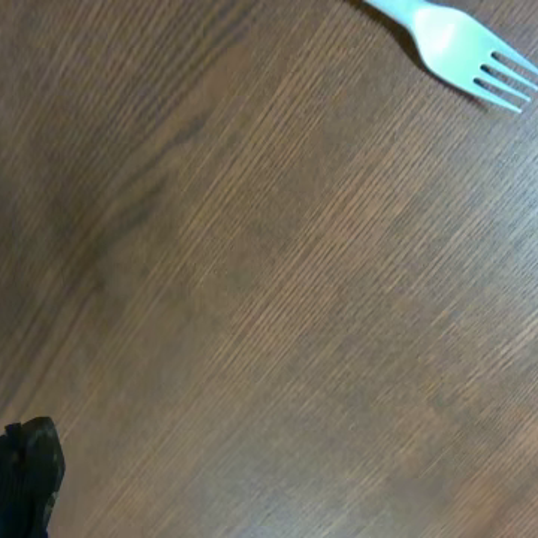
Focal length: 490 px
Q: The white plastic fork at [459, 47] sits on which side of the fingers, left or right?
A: Right.
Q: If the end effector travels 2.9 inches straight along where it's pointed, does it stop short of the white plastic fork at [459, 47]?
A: Yes.
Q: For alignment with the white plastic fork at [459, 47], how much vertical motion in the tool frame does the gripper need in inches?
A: Up: 2.8 inches.
